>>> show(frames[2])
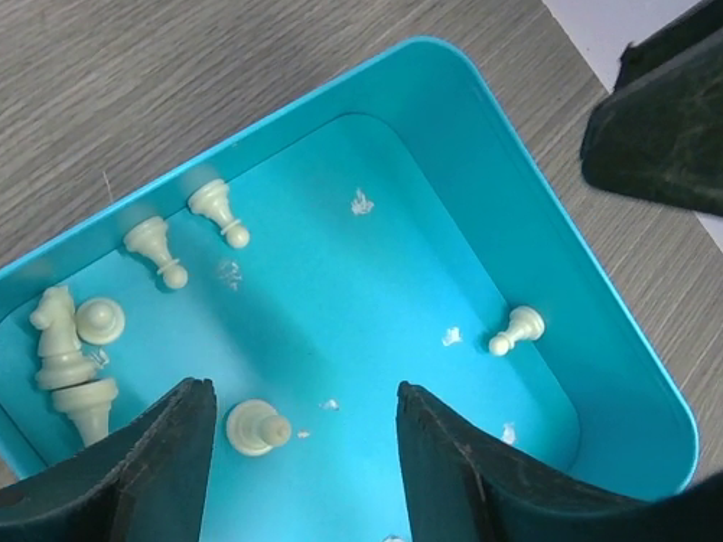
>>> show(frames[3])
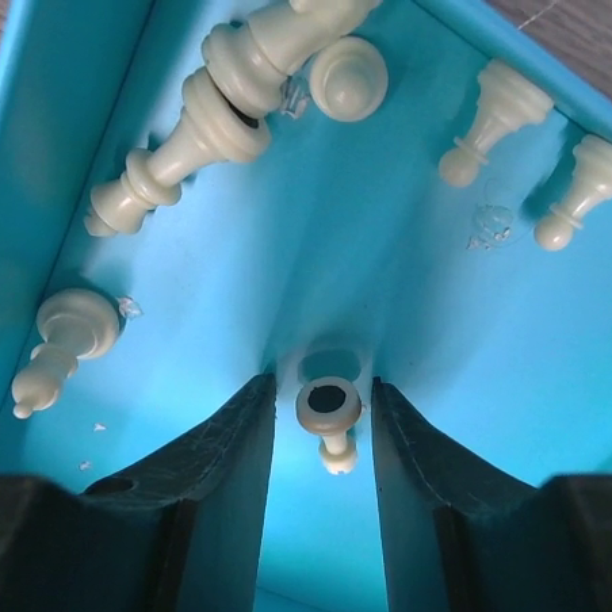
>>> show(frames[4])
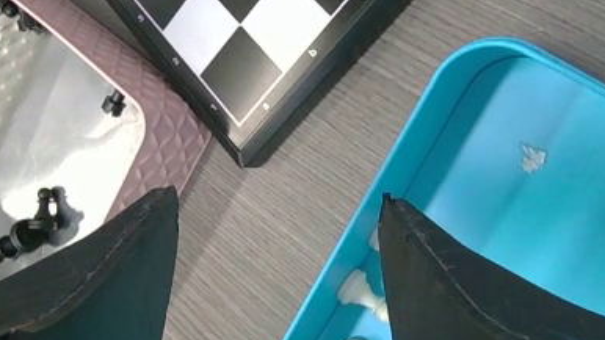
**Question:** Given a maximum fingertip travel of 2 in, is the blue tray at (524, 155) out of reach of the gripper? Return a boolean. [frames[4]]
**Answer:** True

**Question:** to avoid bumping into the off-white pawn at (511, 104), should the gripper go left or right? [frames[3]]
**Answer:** left

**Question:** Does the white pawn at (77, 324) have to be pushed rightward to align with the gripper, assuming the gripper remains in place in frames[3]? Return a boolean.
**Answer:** True

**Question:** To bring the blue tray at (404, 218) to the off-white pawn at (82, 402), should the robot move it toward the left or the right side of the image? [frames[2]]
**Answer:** left

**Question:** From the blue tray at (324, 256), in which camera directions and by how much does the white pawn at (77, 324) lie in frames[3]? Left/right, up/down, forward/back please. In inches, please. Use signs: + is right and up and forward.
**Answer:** (-2.4, -0.7, -0.1)

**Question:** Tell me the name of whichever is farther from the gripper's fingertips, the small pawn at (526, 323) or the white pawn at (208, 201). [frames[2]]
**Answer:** small pawn

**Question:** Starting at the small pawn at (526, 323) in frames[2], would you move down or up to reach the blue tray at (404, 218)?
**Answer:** up

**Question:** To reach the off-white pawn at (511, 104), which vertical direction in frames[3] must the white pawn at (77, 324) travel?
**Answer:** up

